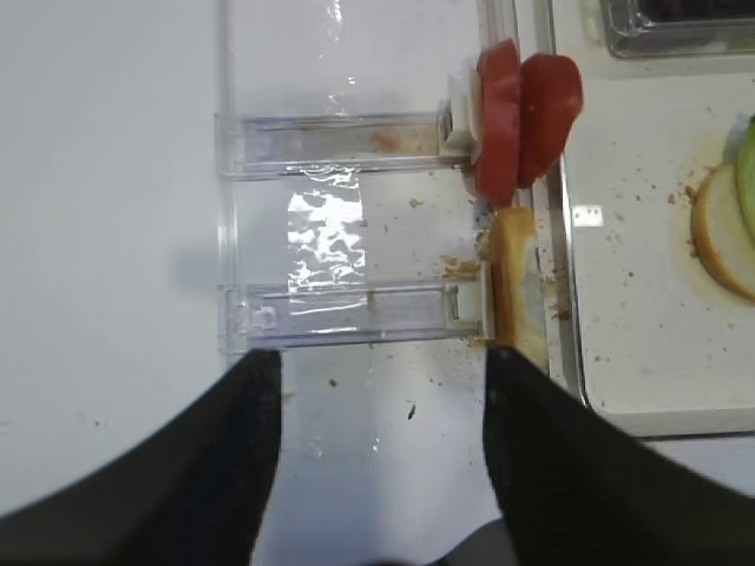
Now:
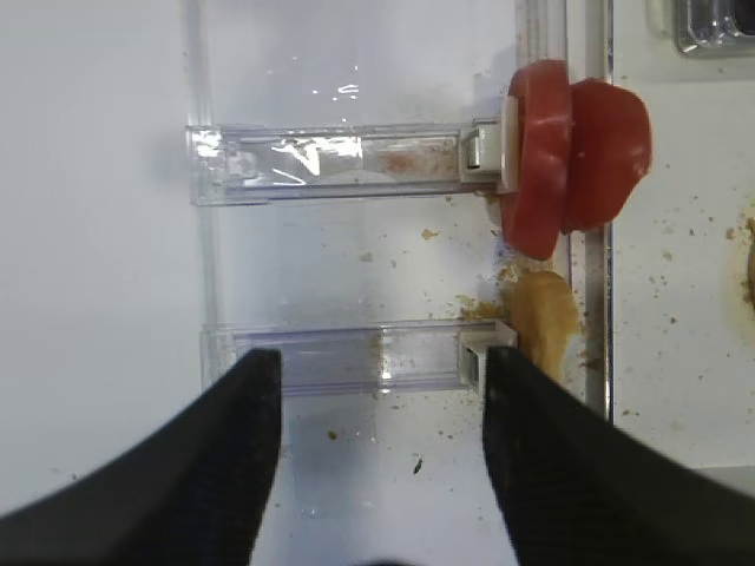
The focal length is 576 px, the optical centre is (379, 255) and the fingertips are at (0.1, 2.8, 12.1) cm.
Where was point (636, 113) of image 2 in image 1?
[570, 71]
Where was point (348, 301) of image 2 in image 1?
[348, 261]
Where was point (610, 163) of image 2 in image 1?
[552, 111]
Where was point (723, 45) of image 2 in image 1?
[640, 34]
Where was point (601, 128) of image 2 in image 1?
[544, 85]
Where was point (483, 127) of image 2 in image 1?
[453, 98]
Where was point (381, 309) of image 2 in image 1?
[376, 268]
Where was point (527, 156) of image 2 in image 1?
[487, 112]
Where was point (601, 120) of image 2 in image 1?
[543, 80]
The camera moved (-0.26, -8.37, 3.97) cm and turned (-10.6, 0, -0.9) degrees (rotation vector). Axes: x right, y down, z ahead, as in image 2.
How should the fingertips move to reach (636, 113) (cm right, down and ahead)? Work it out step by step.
Same point in image 1: (570, 71)
Lens distortion: small
With the camera's turn undone = (570, 71) rotated by (10.6, 0, 0.9) degrees = (590, -52)
Disparity in y = -52 - 113 = -165 px
Pixels from centre = -52 - 255 = -307 px
Depth = (focal length * move down - pixels from centre * move ahead) / disparity = (576 * (-8.37) - (-307) * 3.97) / (-165) = (-4821.12 - (-1218.79)) / (-165) = -3602.33 / (-165) = 21.8 cm
Right of the camera = (x - centre x) * depth / focal length = (636 - 379) * 21.8 / 576 = 9.7 cm
Down from the camera = (y - centre y) * depth / focal length = (113 - 255) * 21.8 / 576 = -5.4 cm
Offset = (right, down, depth) - fingertips = (9.7, -5.4, 21.8) - (0.1, 2.8, 12.1) = (9.6, -8.2, 9.7) cm
If I closed now, would that point be between the fingertips? no
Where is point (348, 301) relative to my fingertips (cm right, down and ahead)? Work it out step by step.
Same point in image 1: (348, 261)
Lens distortion: small
With the camera's turn undone = (348, 261) rotated by (10.6, 0, 0.9) degrees = (348, 153)
Disparity in y = 153 - 301 = -148 px
Pixels from centre = 153 - 255 = -102 px
Depth = (focal length * move down - pixels from centre * move ahead) / disparity = (576 * (-8.37) - (-102) * 3.97) / (-148) = (-4821.12 - (-404.94)) / (-148) = -4416.18 / (-148) = 29.8 cm
Right of the camera = (x - centre x) * depth / focal length = (348 - 379) * 29.8 / 576 = -1.6 cm
Down from the camera = (y - centre y) * depth / focal length = (301 - 255) * 29.8 / 576 = 2.4 cm
Offset = (right, down, depth) - fingertips = (-1.6, 2.4, 29.8) - (0.1, 2.8, 12.1) = (-1.7, -0.4, 17.7) cm
If I closed now, would that point be between the fingertips? no
